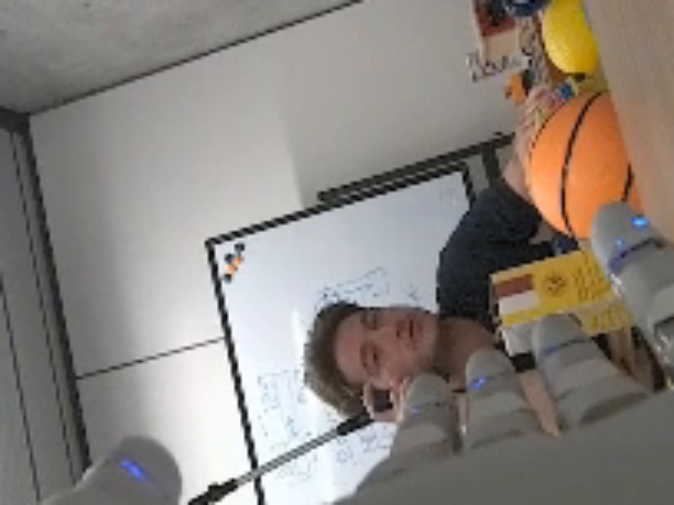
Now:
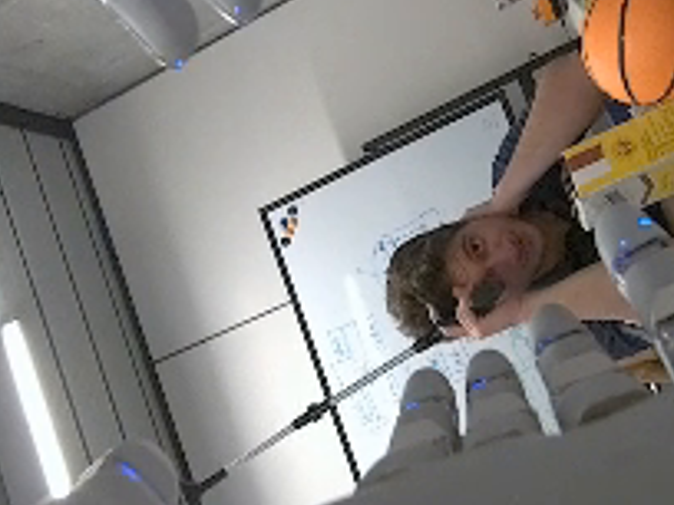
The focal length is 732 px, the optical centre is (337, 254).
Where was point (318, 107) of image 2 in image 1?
[281, 146]
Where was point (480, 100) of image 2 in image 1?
[441, 169]
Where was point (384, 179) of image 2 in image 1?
[337, 231]
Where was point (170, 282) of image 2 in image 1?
[105, 298]
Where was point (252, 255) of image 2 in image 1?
[193, 285]
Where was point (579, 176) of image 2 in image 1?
[506, 304]
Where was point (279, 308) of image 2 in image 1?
[212, 343]
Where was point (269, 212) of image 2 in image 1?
[215, 245]
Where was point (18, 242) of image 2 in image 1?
out of view
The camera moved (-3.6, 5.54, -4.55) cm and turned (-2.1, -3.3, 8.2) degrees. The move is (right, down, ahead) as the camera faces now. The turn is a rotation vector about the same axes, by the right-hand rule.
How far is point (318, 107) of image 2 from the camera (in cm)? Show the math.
In image 1: (281, 146)
Lens distortion: small, but non-square pixels can throw off triangulation
Estimated depth ≈ 244.1 cm
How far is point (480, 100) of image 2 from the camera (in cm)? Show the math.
In image 1: (441, 169)
Lens distortion: small, but non-square pixels can throw off triangulation
Estimated depth ≈ 195.9 cm
